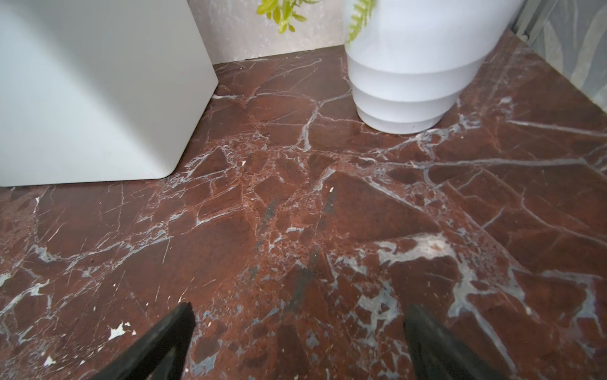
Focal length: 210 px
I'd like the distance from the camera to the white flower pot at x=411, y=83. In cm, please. approximately 16.5 cm
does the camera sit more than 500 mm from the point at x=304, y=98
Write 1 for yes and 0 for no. 0
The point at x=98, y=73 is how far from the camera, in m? approximately 0.167 m
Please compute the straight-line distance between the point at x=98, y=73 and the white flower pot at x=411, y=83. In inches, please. approximately 9.6 in
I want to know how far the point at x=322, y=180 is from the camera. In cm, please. approximately 20.3 cm
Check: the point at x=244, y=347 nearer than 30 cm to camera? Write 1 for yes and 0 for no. 1
